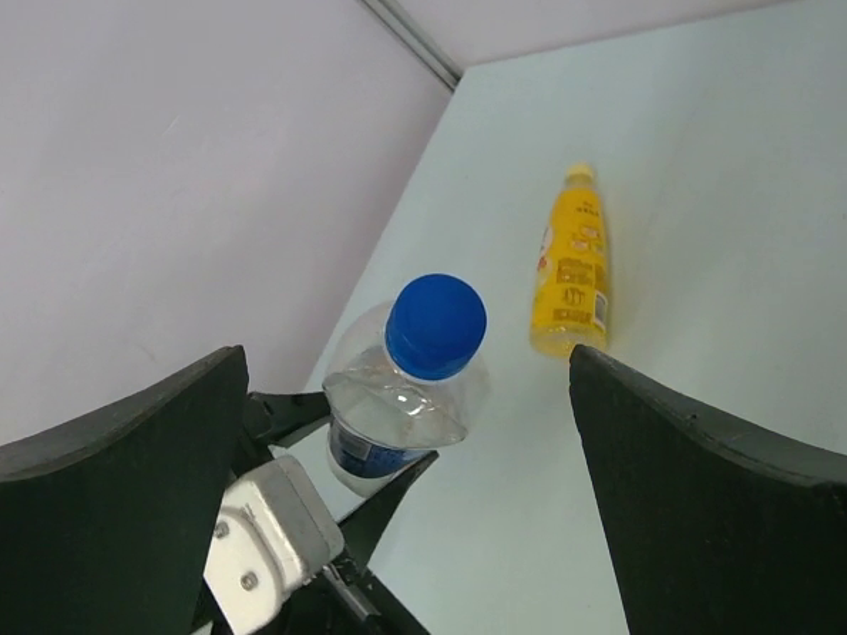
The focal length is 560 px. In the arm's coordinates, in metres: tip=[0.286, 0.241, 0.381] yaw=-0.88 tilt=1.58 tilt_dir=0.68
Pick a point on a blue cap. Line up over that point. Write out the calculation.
Blue cap: pixel (437, 318)
Spot straight below the gripper: (800, 586)
Gap right in the picture ≈ -0.001 m
Gap up in the picture ≈ 0.023 m
Picture right, in the arm's axes = (cos(yaw), sin(yaw)) = (cos(-0.88), sin(-0.88)) = (0.637, -0.771)
Picture up, in the arm's axes = (-sin(yaw), cos(yaw)) = (0.771, 0.637)
Move = gap right × picture right + gap up × picture up = -0.001 × (0.637, -0.771) + 0.023 × (0.771, 0.637) = (0.017, 0.015) m
Goal = tip + move = (0.286, 0.241) + (0.017, 0.015) = (0.303, 0.256) m
Length of the move = √(0.017² + 0.015²) = 0.023 m
Already lined up (within 0.02 m)? 0.023 ≥ 0.02, so no
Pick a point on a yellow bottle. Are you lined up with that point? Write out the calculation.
Yellow bottle: pixel (572, 265)
Spot straight below the gripper: (800, 586)
Gap right in the picture ≈ -0.062 m
Gap up in the picture ≈ 0.268 m
Picture right, in the arm's axes = (cos(yaw), sin(yaw)) = (cos(-0.88), sin(-0.88)) = (0.637, -0.771)
Picture up, in the arm's axes = (-sin(yaw), cos(yaw)) = (0.771, 0.637)
Move = gap right × picture right + gap up × picture up = -0.062 × (0.637, -0.771) + 0.268 × (0.771, 0.637) = (0.167, 0.219) m
Goal = tip + move = (0.286, 0.241) + (0.167, 0.219) = (0.453, 0.460) m
Length of the move = √(0.167² + 0.219²) = 0.275 m
Lined up (within 0.02 m)? 0.275 ≥ 0.02, so no
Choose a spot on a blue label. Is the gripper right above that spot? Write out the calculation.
Blue label: pixel (362, 457)
Spot straight below the gripper: (800, 586)
Gap right in the picture ≈ -0.109 m
Gap up in the picture ≈ 0.032 m
Picture right, in the arm's axes = (cos(yaw), sin(yaw)) = (cos(-0.88), sin(-0.88)) = (0.637, -0.771)
Picture up, in the arm's axes = (-sin(yaw), cos(yaw)) = (0.771, 0.637)
Move = gap right × picture right + gap up × picture up = -0.109 × (0.637, -0.771) + 0.032 × (0.771, 0.637) = (-0.045, 0.104) m
Goal = tip + move = (0.286, 0.241) + (-0.045, 0.104) = (0.241, 0.345) m
Length of the move = √((-0.045)² + 0.104²) = 0.113 m
Lined up (within 0.02 m)? 0.113 ≥ 0.02, so no
